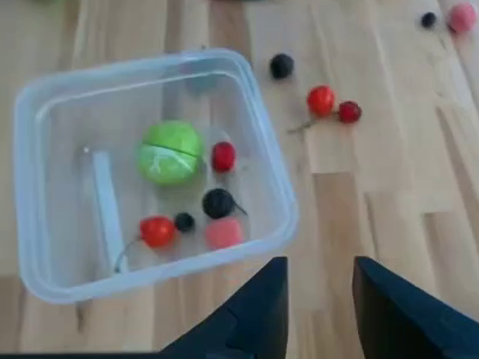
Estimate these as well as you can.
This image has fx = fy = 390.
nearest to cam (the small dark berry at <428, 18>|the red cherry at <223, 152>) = red cherry
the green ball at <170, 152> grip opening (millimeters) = 48
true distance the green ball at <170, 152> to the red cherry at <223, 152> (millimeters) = 45
